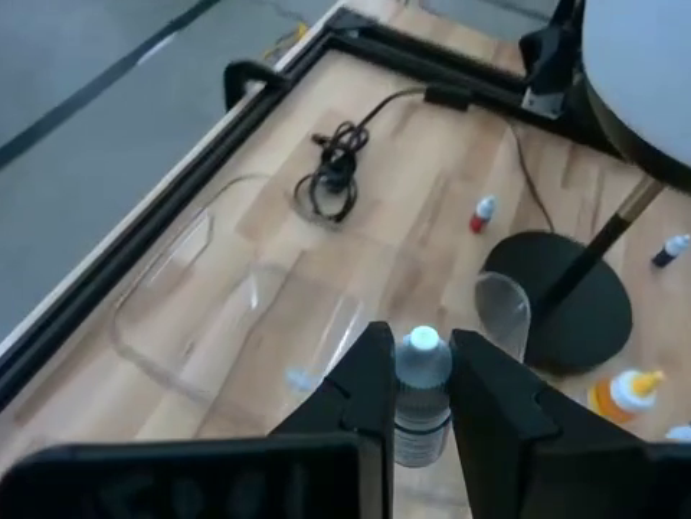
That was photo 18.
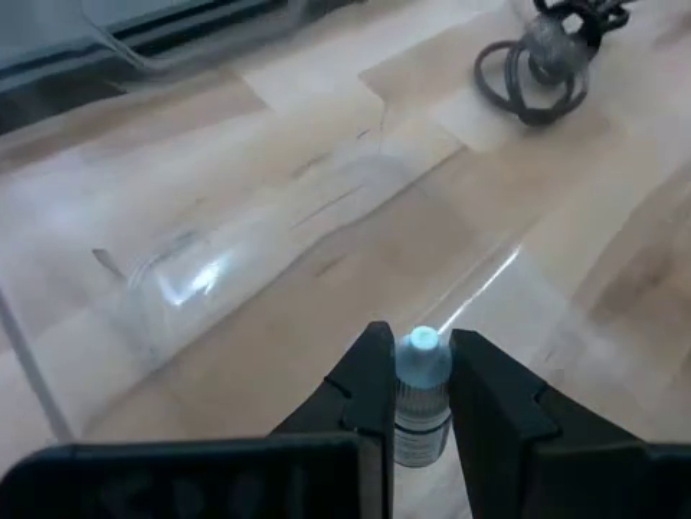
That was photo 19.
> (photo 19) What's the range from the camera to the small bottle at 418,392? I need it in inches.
3.8
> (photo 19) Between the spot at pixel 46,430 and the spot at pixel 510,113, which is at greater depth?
spot at pixel 510,113
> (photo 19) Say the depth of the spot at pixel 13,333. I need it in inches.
6.6
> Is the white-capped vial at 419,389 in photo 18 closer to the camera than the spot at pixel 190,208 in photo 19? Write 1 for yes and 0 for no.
1
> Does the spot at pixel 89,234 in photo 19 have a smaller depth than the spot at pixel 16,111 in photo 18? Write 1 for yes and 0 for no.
1
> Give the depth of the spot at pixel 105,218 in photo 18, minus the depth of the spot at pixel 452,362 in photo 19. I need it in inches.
53.9
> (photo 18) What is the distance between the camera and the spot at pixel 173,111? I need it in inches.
69.0
